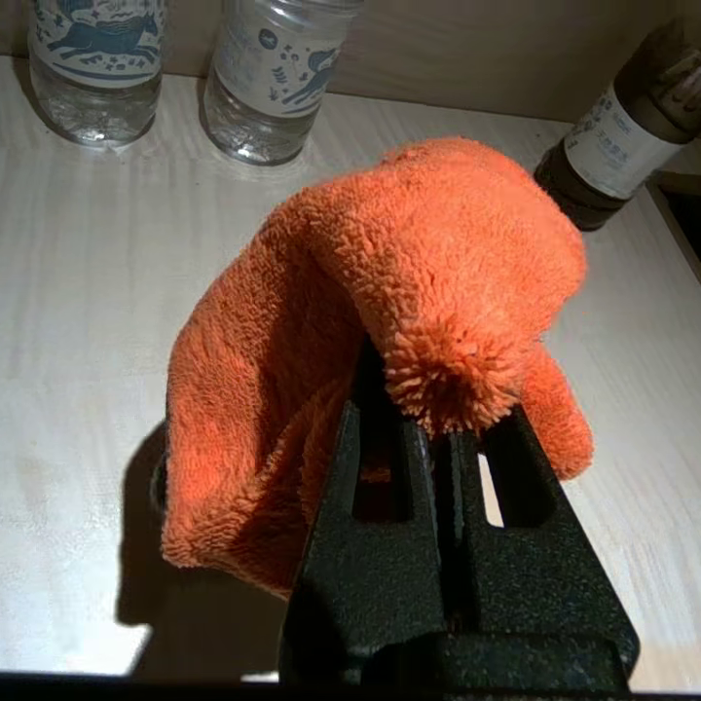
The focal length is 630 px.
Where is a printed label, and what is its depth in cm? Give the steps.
Pixel: (93, 37)
Opposite edges: (28, 44), (161, 44)
Size in the image = 161 - 28 = 133 px
Real size ≈ 6.1 cm
Distance = focal length * real size / size in the image = 630 * 6.1 / 133 = 28.9 cm
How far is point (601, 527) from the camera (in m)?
0.34
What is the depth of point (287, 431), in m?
0.12
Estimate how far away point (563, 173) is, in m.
0.43
